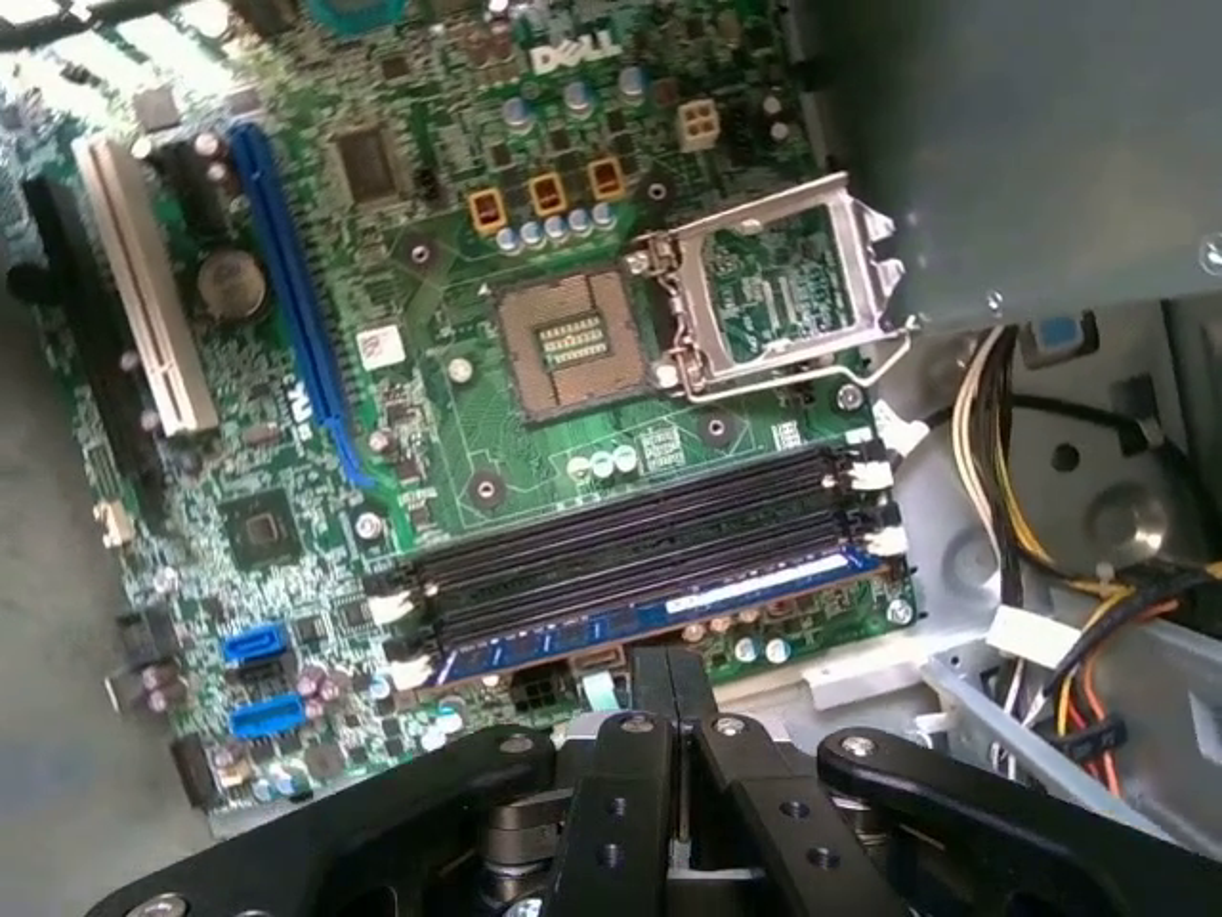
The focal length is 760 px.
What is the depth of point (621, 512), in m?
0.23
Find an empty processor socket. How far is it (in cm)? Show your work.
Pixel: (573, 342)
Endpoints: (556, 281), (589, 407)
Size in the image = √((589 - 556)² + (407 - 281)²) = 130 px
Real size ≈ 4.0 cm
Depth = focal length · real size / size in the image = 760 · 4.0 / 130 = 23.4 cm
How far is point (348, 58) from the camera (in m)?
0.23
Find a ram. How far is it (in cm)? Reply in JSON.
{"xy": [650, 608], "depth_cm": 22.8}
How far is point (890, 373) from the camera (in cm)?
24.9
